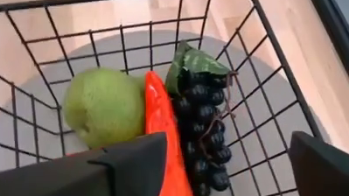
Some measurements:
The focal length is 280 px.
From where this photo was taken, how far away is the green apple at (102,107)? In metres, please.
0.236 m
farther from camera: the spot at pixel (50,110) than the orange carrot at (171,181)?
Yes
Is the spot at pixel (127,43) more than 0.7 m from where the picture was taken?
No
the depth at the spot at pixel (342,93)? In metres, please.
0.342 m
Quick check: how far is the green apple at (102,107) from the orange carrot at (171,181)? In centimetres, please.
8.2 cm
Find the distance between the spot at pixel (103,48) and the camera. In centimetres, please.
33.9 cm
